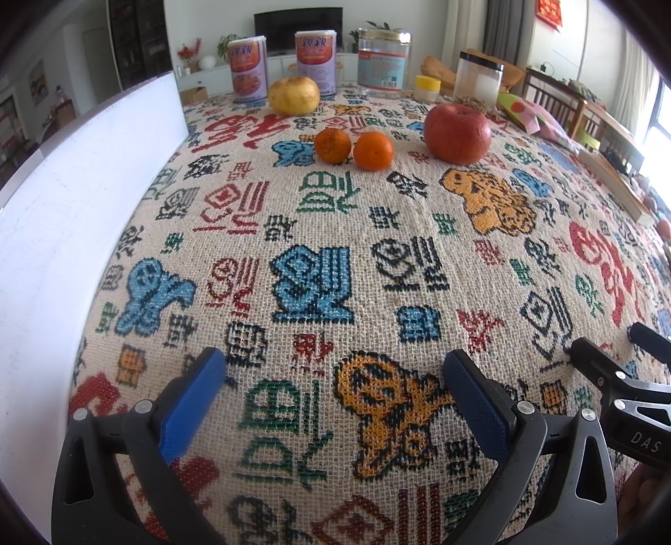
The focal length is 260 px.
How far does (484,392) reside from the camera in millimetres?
71

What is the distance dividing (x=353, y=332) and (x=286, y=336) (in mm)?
31

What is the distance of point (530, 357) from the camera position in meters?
0.105

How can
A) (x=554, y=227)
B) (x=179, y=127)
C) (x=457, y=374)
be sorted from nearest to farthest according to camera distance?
(x=457, y=374)
(x=554, y=227)
(x=179, y=127)

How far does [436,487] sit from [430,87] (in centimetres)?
49.2

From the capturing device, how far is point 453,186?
19.4cm

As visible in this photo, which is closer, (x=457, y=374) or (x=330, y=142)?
(x=457, y=374)

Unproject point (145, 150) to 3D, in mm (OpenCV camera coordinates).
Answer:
(-181, -118, 180)

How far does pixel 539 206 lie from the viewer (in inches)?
6.99

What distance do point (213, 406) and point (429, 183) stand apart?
0.690ft

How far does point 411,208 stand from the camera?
0.170 m

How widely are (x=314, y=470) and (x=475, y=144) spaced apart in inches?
9.99

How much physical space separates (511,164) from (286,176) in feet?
0.831

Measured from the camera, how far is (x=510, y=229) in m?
0.166

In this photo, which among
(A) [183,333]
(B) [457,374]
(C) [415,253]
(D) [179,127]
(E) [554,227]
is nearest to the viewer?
(B) [457,374]

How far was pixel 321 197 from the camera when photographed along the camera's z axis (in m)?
0.178

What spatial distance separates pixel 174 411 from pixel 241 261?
0.095 m

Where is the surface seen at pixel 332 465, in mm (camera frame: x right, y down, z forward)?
(-1, 75, 81)

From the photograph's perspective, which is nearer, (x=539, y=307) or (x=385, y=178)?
(x=539, y=307)

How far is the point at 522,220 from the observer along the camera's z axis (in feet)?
0.565

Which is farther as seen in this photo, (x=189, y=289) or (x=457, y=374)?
(x=189, y=289)

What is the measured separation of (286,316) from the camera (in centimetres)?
12.2

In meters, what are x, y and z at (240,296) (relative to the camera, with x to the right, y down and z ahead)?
(-0.049, 0.012, 0.128)
